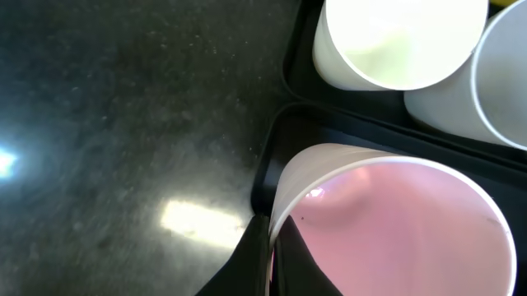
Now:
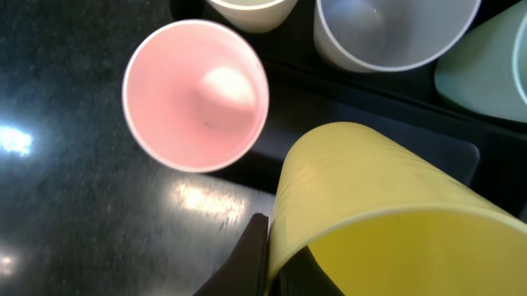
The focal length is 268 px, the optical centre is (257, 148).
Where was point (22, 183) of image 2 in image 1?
[84, 241]
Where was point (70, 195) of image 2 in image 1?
[137, 253]
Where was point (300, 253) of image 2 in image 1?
on the gripper
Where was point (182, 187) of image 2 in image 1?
hidden
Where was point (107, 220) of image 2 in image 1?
[177, 281]
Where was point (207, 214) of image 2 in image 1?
hidden
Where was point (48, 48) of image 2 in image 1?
[124, 97]
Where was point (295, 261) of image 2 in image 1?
on the gripper
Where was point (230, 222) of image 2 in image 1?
hidden
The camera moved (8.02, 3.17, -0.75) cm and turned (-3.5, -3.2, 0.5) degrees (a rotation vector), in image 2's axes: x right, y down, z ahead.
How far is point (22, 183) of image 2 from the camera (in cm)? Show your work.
Same point in image 1: (84, 241)
Lens distortion: small
Without the rotation = (84, 241) rotated by (3.5, 3.2, -0.5) degrees = (108, 222)
Shift in x = 108 − 22 = 86 px
Pixels from centre = 108 − 257 = -149 px
Depth = (focal length × move right − pixels from centre × move ahead) ÷ shift = (268 × 8.02 − (-149) × (-0.75)) ÷ 86 = (2149.36 − 111.75) ÷ 86 = 2037.61 ÷ 86 = 23.7 cm
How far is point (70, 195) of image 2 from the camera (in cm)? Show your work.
Same point in image 1: (137, 253)
Lens distortion: small
Without the rotation = (137, 253) rotated by (3.5, 3.2, -0.5) degrees = (158, 233)
Shift in x = 158 − 70 = 88 px
Pixels from centre = 158 − 257 = -99 px
Depth = (focal length × move right − pixels from centre × move ahead) ÷ shift = (268 × 8.02 − (-99) × (-0.75)) ÷ 88 = (2149.36 − 74.25) ÷ 88 = 2075.11 ÷ 88 = 23.6 cm
